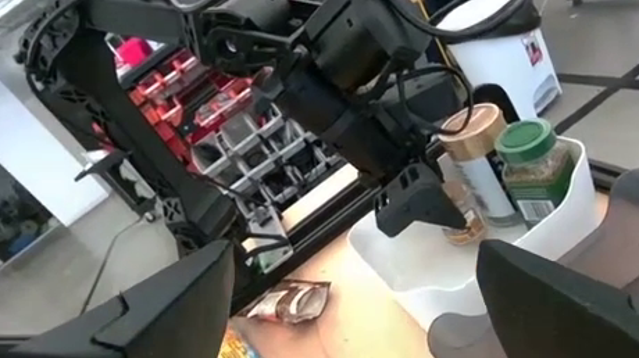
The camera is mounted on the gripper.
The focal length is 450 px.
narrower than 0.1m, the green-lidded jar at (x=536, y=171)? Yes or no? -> Yes.
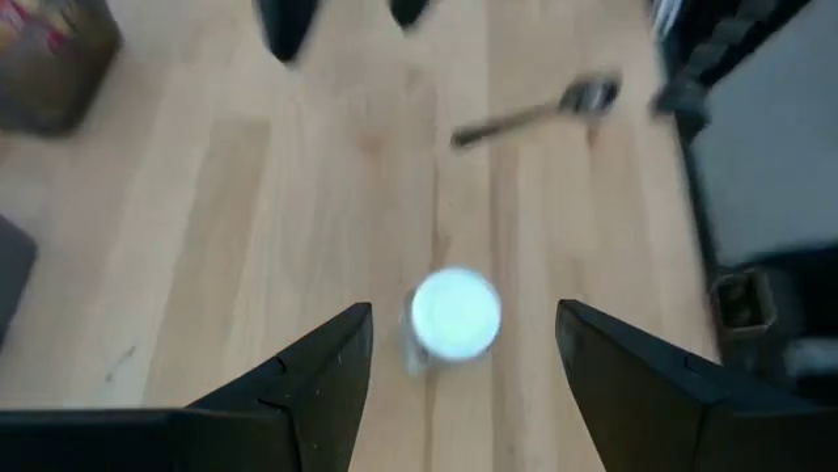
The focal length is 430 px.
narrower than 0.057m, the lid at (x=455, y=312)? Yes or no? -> Yes.
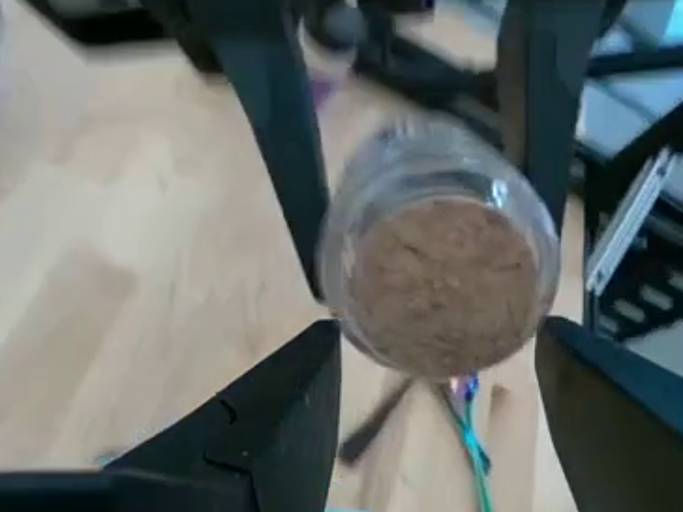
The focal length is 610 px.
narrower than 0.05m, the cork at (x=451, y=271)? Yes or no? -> Yes.
